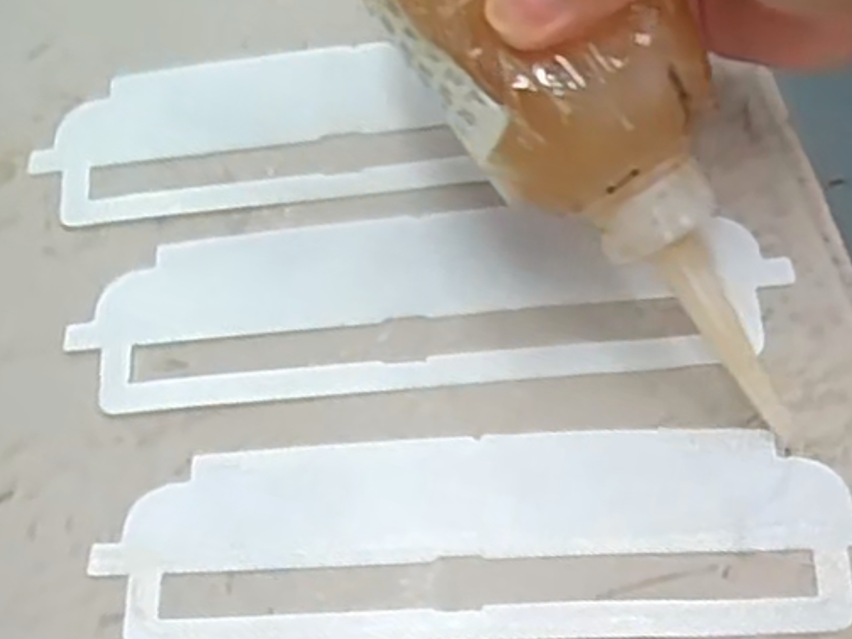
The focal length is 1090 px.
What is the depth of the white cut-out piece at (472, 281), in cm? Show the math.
Endpoints: (64, 341), (785, 258)
Actual size ≈ 20.1 cm
Size in pixels = √((785 - 64)² + (341 - 258)²) = 726 px
Depth = focal length · actual size / size in pixels = 1090 · 20.1 / 726 = 30.2 cm
